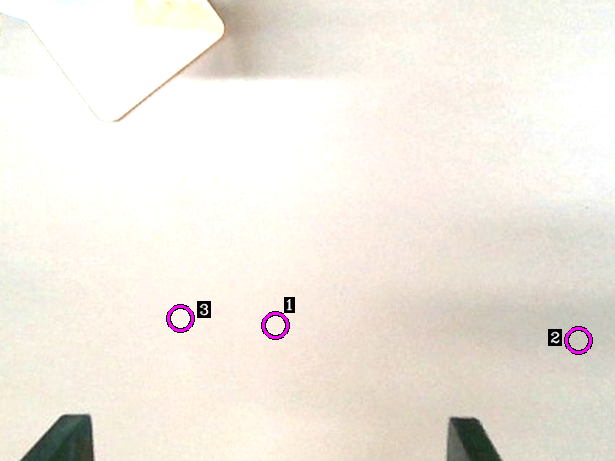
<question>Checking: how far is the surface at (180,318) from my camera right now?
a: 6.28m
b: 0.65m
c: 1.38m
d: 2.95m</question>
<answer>b</answer>
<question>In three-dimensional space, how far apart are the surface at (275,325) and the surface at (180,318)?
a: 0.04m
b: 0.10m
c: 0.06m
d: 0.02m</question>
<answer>b</answer>
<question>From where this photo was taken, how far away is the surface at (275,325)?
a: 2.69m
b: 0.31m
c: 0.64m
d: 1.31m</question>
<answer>c</answer>
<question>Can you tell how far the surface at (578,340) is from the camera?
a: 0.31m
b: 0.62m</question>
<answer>b</answer>
